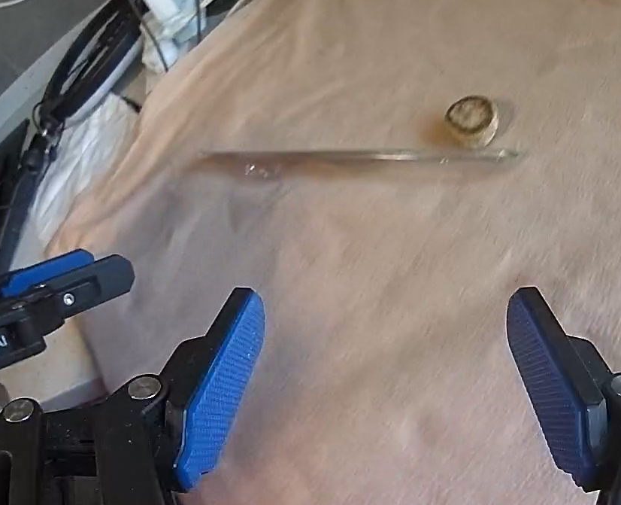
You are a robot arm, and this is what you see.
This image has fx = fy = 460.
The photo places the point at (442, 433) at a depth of 19 cm.
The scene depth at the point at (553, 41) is 26 cm.
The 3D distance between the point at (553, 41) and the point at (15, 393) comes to 56 cm.
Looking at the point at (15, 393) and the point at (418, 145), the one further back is the point at (15, 393).
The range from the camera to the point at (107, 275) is 20 cm.
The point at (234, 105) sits 37 cm from the camera.
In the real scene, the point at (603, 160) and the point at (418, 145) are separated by 11 cm, point to point.
